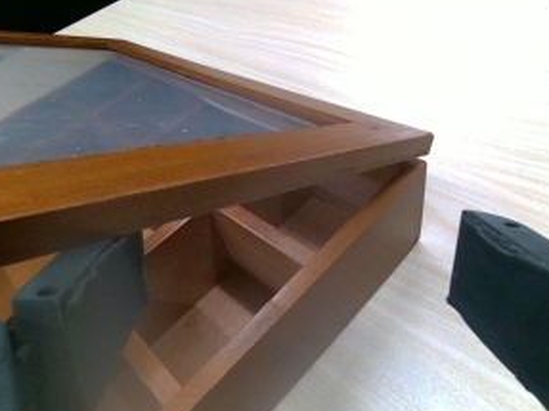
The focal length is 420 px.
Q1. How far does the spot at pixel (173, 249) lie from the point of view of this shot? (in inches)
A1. About 6.9 in from the camera.

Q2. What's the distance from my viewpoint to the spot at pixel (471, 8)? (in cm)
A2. 36.8 cm, roughly.

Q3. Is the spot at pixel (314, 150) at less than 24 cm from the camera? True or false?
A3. True

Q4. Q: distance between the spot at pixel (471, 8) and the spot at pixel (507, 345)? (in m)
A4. Approximately 0.374 m.

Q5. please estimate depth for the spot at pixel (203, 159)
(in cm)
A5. The spot at pixel (203, 159) sits about 10.4 cm away.

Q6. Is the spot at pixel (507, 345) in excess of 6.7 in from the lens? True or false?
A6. False

